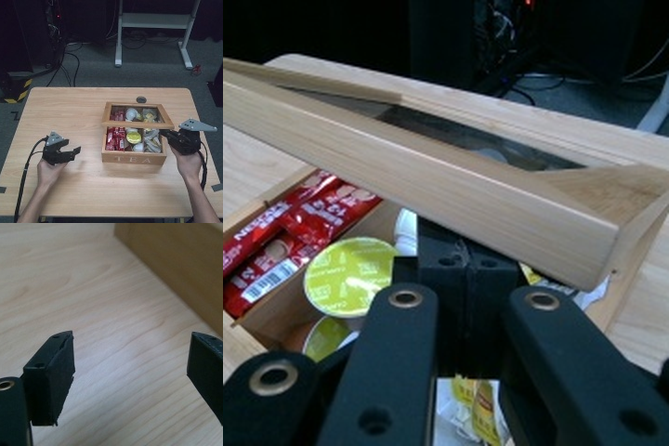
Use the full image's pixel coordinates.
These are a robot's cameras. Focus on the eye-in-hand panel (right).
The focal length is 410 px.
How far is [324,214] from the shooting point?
9.60 inches

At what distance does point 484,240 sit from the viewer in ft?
0.272

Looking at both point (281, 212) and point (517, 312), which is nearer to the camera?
point (517, 312)

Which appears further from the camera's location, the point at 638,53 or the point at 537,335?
the point at 638,53

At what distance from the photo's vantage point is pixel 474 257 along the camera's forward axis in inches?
3.28

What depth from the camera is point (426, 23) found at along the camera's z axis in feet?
4.883

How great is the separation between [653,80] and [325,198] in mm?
1948

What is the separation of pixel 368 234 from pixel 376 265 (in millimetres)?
52

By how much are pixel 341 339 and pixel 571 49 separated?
1843 mm

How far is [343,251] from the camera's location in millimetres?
220

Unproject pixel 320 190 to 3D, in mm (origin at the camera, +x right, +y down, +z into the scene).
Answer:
(-86, -22, 271)

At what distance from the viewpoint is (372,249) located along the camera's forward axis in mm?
220

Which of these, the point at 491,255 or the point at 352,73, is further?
the point at 352,73

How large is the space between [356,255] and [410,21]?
1.514 metres

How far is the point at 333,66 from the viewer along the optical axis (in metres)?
0.620

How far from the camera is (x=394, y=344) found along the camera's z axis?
0.060m

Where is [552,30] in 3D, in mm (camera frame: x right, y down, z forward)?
(475, -863, 1841)

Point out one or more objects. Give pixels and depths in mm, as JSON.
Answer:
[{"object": "green-lidded capsule", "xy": [350, 276], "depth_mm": 207}]
